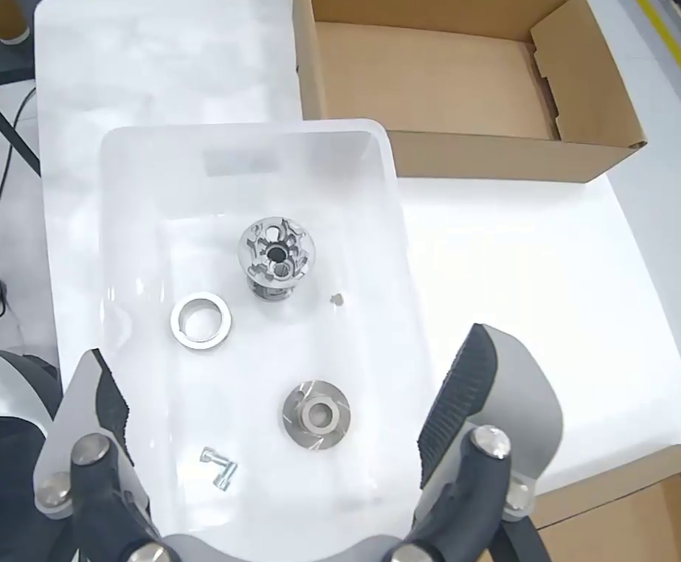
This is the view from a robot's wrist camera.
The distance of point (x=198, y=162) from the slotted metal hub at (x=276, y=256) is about 4 in.
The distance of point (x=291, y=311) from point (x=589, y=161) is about 13 in.
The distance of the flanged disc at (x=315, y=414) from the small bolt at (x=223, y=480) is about 3 in.
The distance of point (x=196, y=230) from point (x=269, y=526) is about 10 in.
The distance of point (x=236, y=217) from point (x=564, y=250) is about 13 in.
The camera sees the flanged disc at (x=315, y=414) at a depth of 11 in.
